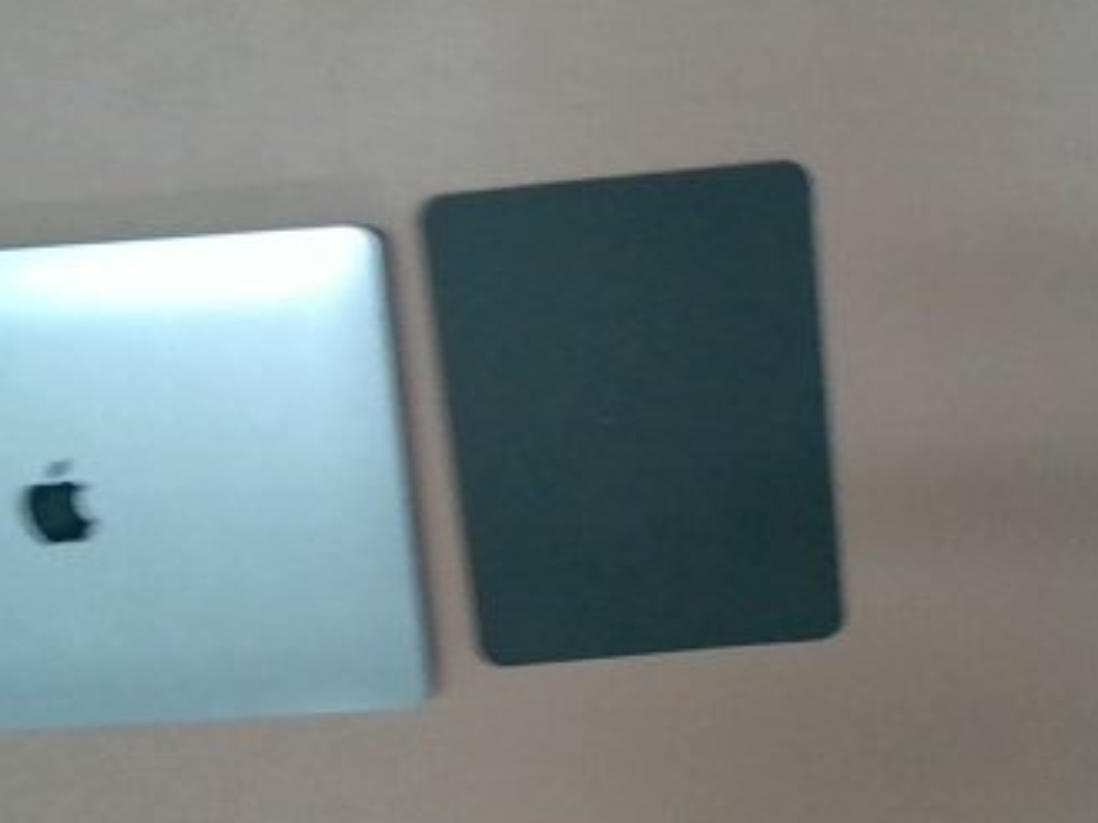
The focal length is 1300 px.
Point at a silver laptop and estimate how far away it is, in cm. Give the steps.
Location: (31, 483)
Edges: (25, 248), (58, 725)
Size in pixels = sqrt((58 - 25)^2 + (725 - 248)^2) = 478 px
True size ≈ 21.3 cm
Distance from the camera = focal length * true size / size in pixels = 1300 * 21.3 / 478 = 57.9 cm
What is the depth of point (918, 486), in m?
0.56
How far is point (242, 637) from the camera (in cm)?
57.2
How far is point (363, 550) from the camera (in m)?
0.56
